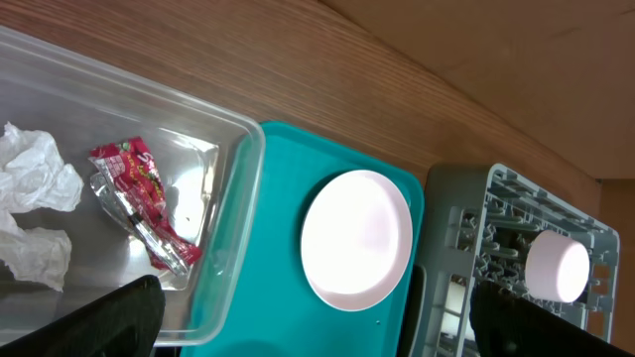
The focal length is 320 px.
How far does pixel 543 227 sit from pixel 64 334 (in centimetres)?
79.5

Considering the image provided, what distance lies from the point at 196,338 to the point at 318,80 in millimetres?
331

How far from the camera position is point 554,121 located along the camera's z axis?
611 millimetres

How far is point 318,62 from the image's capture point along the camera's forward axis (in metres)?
0.435

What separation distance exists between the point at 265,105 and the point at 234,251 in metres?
0.195

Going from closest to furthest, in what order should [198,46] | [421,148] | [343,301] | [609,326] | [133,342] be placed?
[133,342], [198,46], [343,301], [421,148], [609,326]

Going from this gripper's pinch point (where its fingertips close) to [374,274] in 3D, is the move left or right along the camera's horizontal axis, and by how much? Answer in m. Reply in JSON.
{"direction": "right", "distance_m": 0.083}

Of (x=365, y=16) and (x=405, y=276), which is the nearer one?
(x=365, y=16)

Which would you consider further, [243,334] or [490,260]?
[490,260]

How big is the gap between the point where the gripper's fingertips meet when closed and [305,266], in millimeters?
310

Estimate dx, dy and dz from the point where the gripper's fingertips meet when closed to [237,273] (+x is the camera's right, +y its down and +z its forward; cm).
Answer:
(-6.5, 4.3, 16.8)

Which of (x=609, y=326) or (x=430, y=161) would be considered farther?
(x=609, y=326)

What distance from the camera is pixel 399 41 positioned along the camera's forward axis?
0.484 meters

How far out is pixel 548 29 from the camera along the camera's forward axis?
1.263ft

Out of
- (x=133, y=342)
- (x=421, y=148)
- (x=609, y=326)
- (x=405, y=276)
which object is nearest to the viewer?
(x=133, y=342)

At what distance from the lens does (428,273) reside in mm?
486

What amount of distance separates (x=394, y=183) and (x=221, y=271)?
27.6cm

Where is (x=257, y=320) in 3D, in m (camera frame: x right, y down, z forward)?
(-0.072, 0.168, 0.381)

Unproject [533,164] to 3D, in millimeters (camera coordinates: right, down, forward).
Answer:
(485, -34, 721)

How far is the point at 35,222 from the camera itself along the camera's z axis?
10.89 inches

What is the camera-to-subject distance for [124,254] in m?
0.310

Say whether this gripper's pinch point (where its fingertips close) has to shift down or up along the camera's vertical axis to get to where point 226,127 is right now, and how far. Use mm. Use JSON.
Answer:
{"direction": "up", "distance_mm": 78}

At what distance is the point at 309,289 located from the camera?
0.418 metres

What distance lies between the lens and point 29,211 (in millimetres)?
274

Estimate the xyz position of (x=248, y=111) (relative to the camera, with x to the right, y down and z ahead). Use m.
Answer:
(-0.083, -0.080, 0.383)

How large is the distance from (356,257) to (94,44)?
39.2 cm

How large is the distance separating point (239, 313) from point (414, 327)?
0.266m
